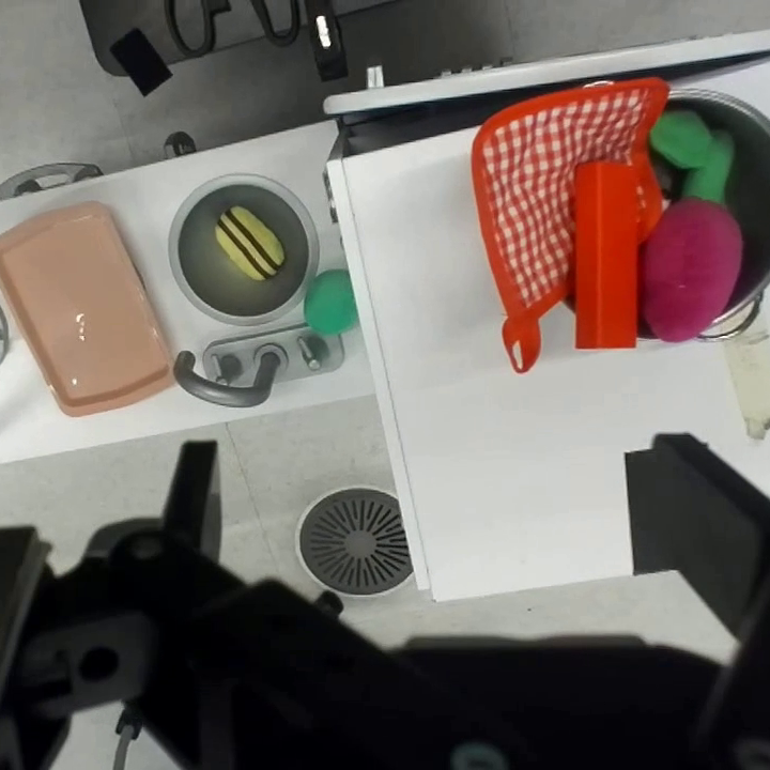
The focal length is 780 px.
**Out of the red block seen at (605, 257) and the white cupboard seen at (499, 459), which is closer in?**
the red block

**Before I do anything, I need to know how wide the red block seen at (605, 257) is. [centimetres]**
3.1cm

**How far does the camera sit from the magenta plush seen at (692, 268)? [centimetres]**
37.4cm

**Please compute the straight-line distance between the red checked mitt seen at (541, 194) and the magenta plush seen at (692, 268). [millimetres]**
79mm

